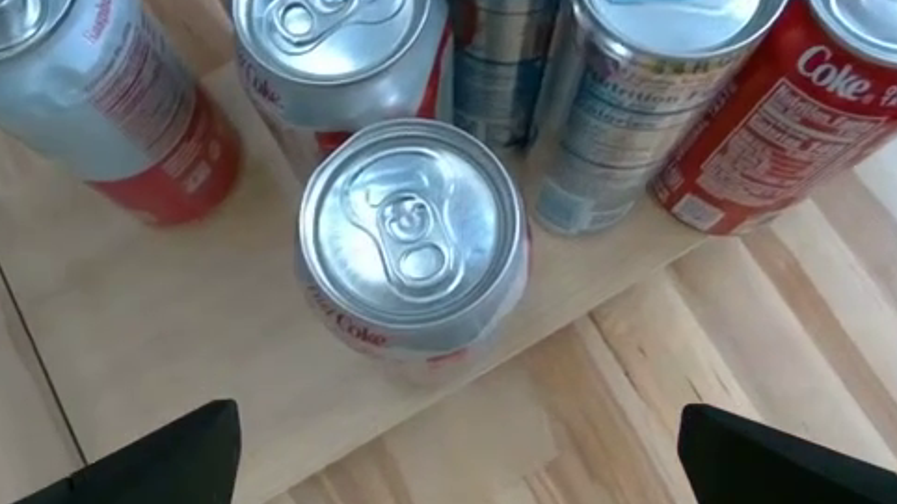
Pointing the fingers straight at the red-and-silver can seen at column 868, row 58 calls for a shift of 0.104 m to the right and 0.065 m up.
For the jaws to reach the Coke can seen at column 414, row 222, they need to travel 0.012 m to the left, 0.026 m up and 0.053 m forward.
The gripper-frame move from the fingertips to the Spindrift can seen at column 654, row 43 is 0.046 m to the right, 0.068 m up and 0.062 m forward.
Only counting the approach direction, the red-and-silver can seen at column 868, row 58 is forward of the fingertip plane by 0.070 m.
